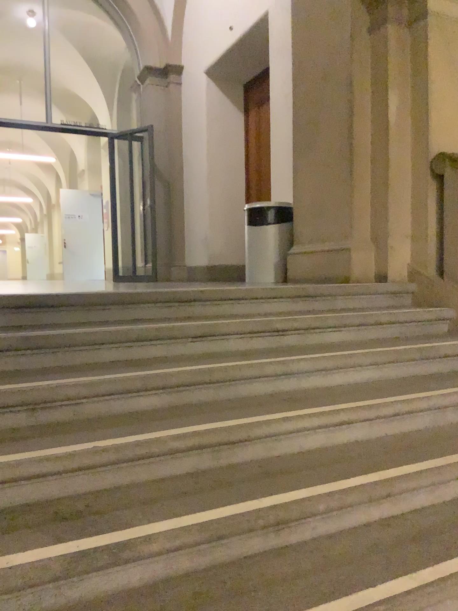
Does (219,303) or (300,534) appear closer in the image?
(300,534)

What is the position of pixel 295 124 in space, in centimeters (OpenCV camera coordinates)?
(54, -138, 399)

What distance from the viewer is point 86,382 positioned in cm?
197

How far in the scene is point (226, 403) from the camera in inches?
81.6

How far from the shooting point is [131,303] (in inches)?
104

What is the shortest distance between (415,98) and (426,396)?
2060 millimetres

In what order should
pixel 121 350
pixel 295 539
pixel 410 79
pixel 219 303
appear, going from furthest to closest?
pixel 410 79, pixel 219 303, pixel 121 350, pixel 295 539

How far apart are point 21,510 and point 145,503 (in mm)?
369

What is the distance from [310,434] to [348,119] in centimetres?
237

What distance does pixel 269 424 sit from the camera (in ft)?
6.47

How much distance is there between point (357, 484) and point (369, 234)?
7.13ft

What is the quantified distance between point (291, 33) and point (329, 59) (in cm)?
52

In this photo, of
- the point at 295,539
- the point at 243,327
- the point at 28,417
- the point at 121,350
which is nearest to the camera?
the point at 295,539

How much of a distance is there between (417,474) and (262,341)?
0.99 meters

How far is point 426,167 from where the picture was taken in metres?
3.34

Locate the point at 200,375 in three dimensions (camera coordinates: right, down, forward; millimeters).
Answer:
(-121, 331, 2209)

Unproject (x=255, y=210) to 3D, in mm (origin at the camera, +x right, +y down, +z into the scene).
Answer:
(246, -802, 4574)

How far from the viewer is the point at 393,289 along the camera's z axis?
3.36 meters

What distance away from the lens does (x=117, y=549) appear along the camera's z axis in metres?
1.36

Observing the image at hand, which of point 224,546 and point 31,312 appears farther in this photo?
point 31,312

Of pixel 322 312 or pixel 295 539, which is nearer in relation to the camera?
pixel 295 539

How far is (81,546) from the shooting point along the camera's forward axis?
131cm

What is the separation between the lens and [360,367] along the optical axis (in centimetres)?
247
